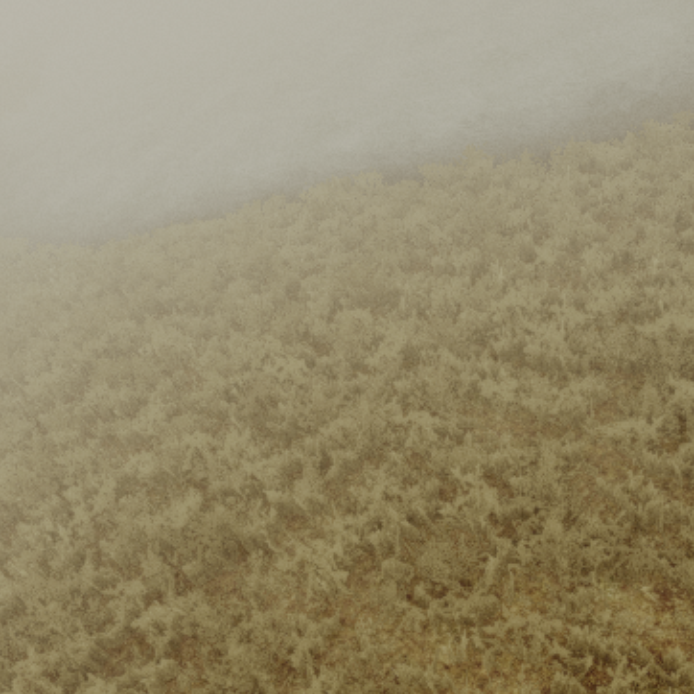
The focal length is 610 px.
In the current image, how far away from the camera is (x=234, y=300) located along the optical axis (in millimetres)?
9715

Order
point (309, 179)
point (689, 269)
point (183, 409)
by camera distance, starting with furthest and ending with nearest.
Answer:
point (309, 179), point (183, 409), point (689, 269)

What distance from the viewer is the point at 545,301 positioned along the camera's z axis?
809 cm

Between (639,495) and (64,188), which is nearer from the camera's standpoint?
(639,495)

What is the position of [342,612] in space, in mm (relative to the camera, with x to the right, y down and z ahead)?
(-66, 2427, 5597)

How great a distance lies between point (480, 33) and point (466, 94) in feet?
17.9

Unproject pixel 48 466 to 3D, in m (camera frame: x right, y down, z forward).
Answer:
(-3.85, 1.54, 7.56)

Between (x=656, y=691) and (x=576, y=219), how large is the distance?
638 centimetres

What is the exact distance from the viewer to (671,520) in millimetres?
5580

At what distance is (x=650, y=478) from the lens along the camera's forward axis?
5992 millimetres

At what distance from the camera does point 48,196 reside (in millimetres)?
18291

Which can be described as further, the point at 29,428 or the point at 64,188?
the point at 64,188

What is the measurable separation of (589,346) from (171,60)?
31117 mm

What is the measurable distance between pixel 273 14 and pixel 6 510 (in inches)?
1324

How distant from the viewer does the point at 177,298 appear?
10.6m

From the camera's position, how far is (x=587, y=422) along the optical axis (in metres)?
6.43

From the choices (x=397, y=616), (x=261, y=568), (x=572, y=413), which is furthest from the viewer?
(x=572, y=413)

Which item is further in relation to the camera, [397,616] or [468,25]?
[468,25]

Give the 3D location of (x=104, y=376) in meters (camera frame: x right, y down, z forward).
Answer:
(-3.54, 0.43, 8.62)

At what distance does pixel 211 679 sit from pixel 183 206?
1183 centimetres

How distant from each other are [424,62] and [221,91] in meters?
8.34

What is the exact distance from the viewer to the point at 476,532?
585 centimetres

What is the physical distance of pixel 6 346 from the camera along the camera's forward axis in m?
10.4
